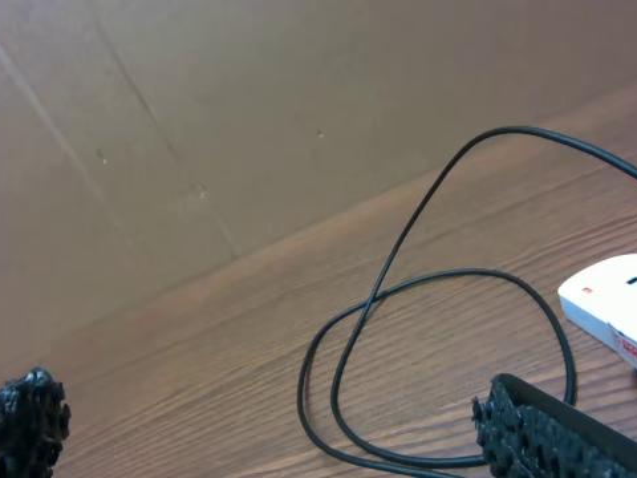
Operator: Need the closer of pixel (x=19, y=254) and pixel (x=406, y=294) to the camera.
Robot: pixel (x=406, y=294)
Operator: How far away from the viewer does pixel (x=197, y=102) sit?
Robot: 22.4 inches
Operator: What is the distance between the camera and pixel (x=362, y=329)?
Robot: 15.7 inches
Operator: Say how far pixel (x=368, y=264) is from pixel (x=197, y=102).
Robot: 12.4 inches
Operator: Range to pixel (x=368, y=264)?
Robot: 19.0 inches
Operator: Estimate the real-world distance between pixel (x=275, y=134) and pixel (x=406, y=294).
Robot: 11.8 inches
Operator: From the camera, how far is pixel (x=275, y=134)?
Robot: 23.2 inches
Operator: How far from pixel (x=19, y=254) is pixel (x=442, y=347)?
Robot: 25.9 inches
